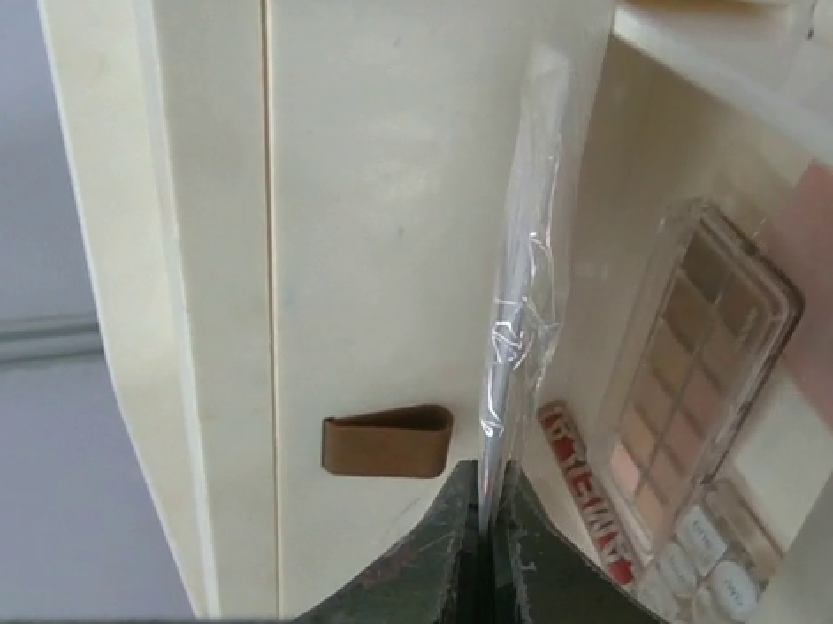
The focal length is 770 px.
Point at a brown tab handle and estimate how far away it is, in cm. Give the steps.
Position in the image: (388, 444)
Edges: (322, 441), (450, 441)
Apparent span = 450 - 322 = 128 px
Real span ≈ 3.6 cm
Depth = focal length × real span / apparent span = 770 × 3.6 / 128 = 21.7 cm
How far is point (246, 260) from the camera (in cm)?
17.1
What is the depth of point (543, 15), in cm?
16.4
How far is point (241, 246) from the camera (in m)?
0.169
